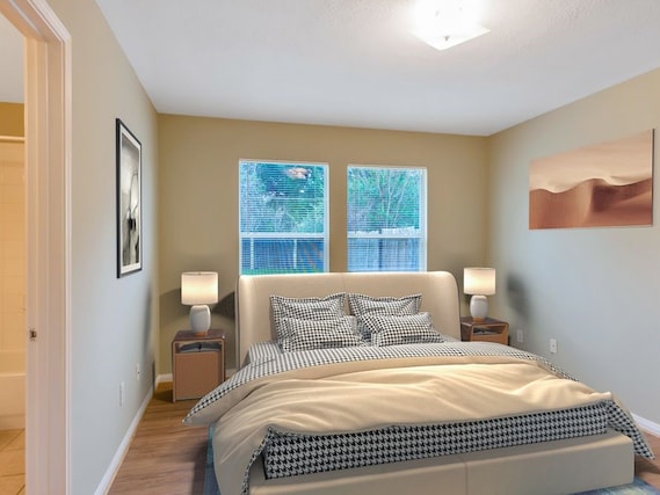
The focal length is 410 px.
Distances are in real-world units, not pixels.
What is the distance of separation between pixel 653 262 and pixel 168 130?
13.0 ft

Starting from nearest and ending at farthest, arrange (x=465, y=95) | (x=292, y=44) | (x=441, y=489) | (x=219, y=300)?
1. (x=441, y=489)
2. (x=292, y=44)
3. (x=465, y=95)
4. (x=219, y=300)

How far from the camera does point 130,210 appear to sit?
268 cm

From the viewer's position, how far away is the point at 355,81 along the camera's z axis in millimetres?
3017

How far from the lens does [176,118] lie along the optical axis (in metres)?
3.80

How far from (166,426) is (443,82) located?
3175mm

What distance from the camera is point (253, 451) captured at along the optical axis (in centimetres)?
163

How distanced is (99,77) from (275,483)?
2.07 meters

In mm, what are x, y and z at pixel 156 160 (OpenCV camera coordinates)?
(-1548, -773, 3666)

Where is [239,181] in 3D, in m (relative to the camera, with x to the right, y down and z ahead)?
(-0.87, -0.63, 3.98)

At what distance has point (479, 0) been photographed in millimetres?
2018

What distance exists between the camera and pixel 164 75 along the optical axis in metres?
2.90

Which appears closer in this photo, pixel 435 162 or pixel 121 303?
pixel 121 303

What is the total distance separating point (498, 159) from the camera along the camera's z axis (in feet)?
14.5

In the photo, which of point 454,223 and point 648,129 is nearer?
point 648,129

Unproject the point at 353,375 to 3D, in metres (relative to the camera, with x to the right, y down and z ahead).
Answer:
(0.12, 0.68, 2.22)

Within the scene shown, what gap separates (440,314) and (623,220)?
1.57 meters

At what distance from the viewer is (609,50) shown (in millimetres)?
2529

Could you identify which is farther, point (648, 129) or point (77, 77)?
point (648, 129)

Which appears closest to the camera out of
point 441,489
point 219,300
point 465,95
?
point 441,489

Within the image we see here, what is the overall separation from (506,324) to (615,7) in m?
2.61

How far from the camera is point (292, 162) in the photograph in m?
4.07

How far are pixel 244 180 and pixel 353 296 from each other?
1553 mm
